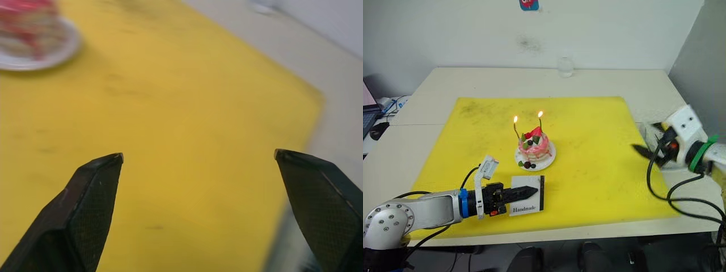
The cake at (28, 25) or pixel (91, 258): which one is nearer the camera?
A: the cake at (28, 25)
B: pixel (91, 258)
-> B: pixel (91, 258)
Report the depth value at pixel (249, 10).
A: 0.54 m
B: 0.99 m
-> A: 0.54 m
Which of the two, pixel (99, 217) or pixel (43, 22), is further from the camera?
A: pixel (43, 22)
B: pixel (99, 217)
-> A: pixel (43, 22)
